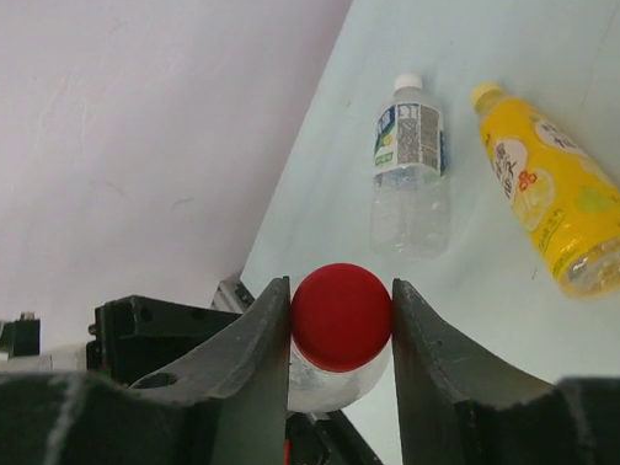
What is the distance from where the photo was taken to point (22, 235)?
70.6 centimetres

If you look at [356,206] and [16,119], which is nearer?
[356,206]

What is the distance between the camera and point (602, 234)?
282 millimetres

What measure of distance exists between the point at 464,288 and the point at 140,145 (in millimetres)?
521

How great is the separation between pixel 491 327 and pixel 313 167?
0.385 m

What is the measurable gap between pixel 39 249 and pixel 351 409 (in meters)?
0.507

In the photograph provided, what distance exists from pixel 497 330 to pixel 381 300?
0.308m

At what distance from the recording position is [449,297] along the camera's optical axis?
45.2cm

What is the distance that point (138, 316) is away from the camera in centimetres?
24.8

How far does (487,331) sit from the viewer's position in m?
0.408

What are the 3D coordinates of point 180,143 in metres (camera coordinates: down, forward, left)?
(-0.136, 0.753, 0.197)

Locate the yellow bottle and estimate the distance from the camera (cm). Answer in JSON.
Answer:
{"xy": [564, 201], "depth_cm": 30.8}

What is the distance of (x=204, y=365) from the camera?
8.5 cm

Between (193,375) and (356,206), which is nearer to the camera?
(193,375)

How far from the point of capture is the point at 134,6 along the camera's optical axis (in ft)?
2.162

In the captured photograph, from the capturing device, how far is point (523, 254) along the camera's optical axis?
39.6cm

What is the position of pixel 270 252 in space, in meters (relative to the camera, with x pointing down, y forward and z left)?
(0.032, 0.760, 0.061)

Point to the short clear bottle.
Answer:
(410, 172)

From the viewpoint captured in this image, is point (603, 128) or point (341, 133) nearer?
point (603, 128)
